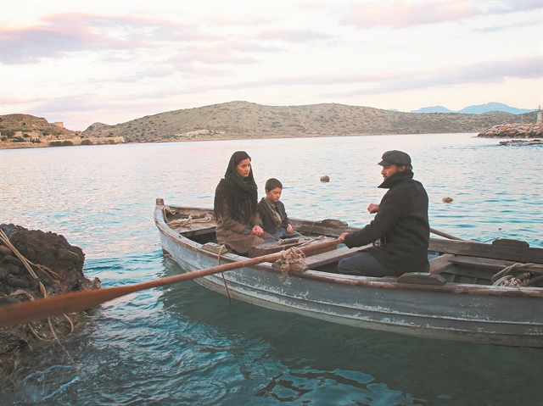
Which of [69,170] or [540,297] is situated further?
[69,170]

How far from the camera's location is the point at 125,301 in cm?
863

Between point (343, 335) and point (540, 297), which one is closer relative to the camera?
point (540, 297)

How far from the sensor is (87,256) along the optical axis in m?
12.4

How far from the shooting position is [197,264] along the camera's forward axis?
840 centimetres

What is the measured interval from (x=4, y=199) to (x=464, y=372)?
82.7 ft

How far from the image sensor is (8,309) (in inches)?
136

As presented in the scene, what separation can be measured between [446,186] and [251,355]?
69.2ft

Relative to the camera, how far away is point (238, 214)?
823 cm

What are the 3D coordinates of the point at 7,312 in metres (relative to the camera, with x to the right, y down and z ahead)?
(-1.85, 0.76, 3.43)

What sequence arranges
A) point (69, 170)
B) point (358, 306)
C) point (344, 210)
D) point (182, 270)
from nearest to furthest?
point (358, 306), point (182, 270), point (344, 210), point (69, 170)

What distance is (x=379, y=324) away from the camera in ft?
20.1

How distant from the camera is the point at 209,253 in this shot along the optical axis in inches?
303

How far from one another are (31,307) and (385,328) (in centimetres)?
415

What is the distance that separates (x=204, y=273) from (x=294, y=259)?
5.04 ft

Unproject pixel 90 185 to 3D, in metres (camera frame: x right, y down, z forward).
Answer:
(-11.80, -1.16, 31.95)

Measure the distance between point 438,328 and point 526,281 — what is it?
120 cm

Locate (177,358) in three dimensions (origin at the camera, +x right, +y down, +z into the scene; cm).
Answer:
(-121, 201, 635)

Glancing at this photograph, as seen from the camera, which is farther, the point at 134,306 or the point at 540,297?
the point at 134,306

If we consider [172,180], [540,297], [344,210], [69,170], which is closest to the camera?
[540,297]

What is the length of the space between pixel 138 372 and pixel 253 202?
11.2 feet

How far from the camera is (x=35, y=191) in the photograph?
28141 mm

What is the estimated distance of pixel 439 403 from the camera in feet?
16.4
